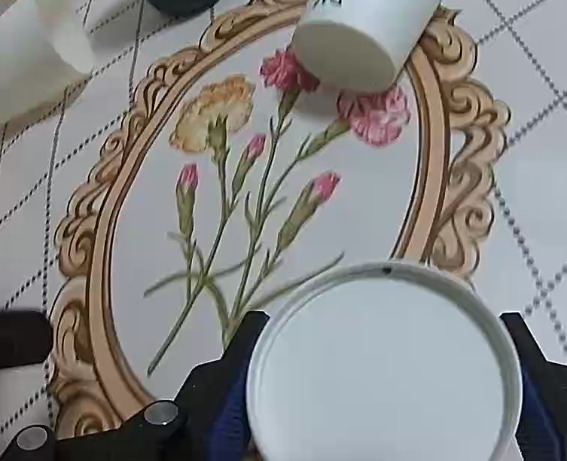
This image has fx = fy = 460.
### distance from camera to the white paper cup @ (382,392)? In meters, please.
~0.084 m

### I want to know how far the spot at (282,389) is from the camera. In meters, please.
~0.089 m

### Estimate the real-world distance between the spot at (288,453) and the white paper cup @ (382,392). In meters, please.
~0.022 m

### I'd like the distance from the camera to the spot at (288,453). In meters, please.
~0.082 m

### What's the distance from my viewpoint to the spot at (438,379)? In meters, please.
~0.083 m

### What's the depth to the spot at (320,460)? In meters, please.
~0.080 m

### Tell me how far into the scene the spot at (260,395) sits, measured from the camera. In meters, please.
~0.089 m

